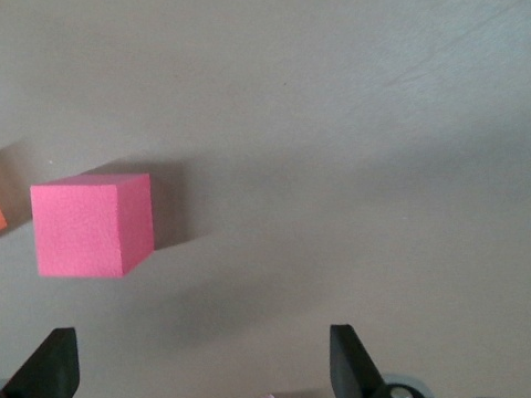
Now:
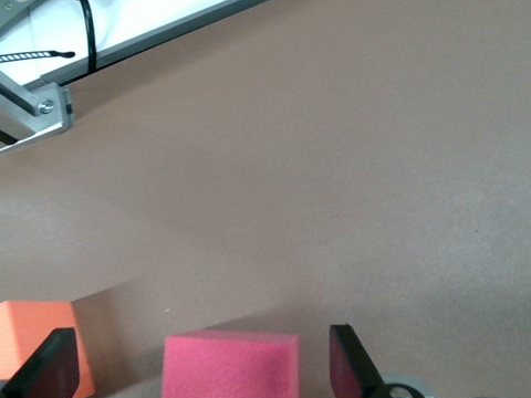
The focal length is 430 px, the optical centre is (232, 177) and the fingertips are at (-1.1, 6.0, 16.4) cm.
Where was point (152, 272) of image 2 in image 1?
[35, 133]
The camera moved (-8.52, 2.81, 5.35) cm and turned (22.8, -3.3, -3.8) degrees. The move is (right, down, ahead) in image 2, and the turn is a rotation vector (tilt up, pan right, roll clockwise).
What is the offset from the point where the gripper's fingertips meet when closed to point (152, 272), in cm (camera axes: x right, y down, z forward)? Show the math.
In image 1: (35, 133)
Lens distortion: small
Corrected for the turn = (35, 133) rotated by (-22.8, 3.3, 3.8) degrees = (56, 294)
Disparity in x = 56 - 152 = -96 px
Pixels from centre = 56 - 232 = -176 px
Depth = (focal length × move right - pixels from centre × move ahead) / disparity = (430 × (-8.52) - (-176) × 5.35) / (-96) = (-3663.6 - (-941.6)) / (-96) = -2722 / (-96) = 28.4 cm
Right of the camera = (x - centre x) × depth / focal length = (152 - 232) × 28.4 / 430 = -5.3 cm
Down from the camera = (y - centre y) × depth / focal length = (272 - 177) × 28.4 / 430 = 6.3 cm
Offset = (right, down, depth) - fingertips = (-5.3, 6.3, 28.4) - (-1.1, 6.0, 16.4) = (-4.2, 0.3, 12.0) cm
Would closing now pinch that exact spot? no
